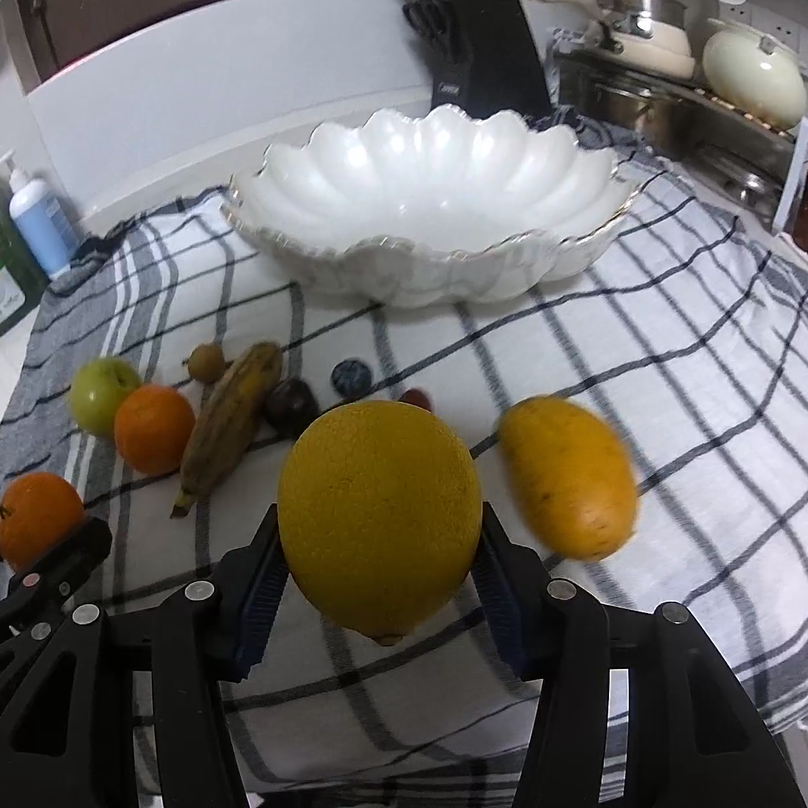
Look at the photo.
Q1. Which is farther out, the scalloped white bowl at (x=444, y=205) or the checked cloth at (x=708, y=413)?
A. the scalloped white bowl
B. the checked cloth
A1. A

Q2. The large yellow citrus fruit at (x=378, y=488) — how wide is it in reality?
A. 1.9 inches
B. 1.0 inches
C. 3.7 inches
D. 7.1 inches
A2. A

